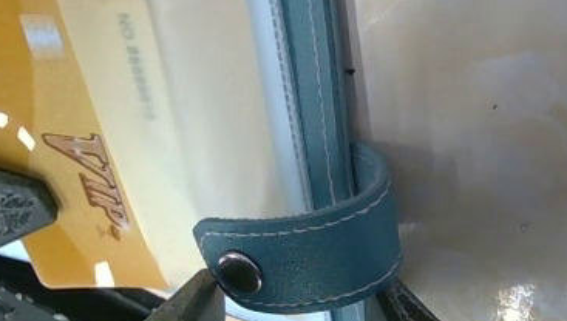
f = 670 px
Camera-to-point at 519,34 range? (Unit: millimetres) 102 millimeters
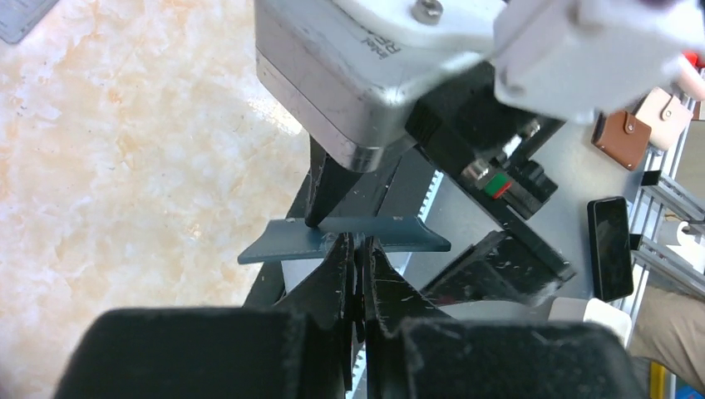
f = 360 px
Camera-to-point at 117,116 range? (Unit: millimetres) 357 millimeters
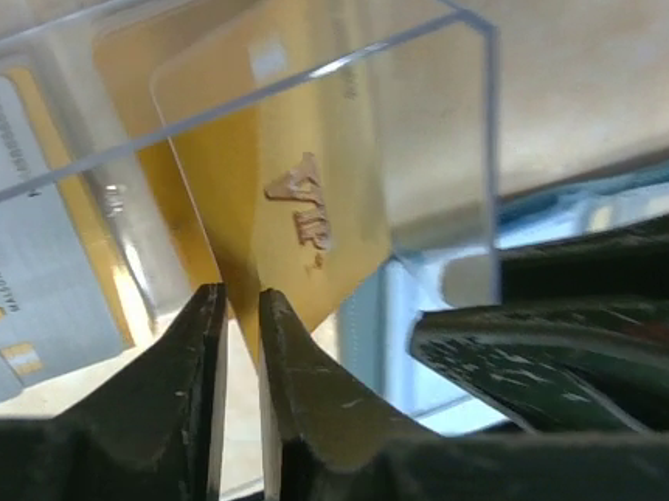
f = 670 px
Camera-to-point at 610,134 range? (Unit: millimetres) 221 millimeters
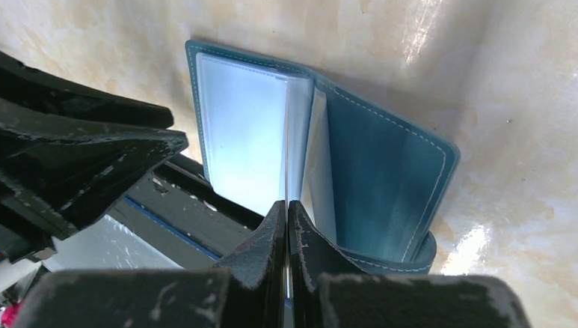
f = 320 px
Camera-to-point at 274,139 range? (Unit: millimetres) 173 millimeters
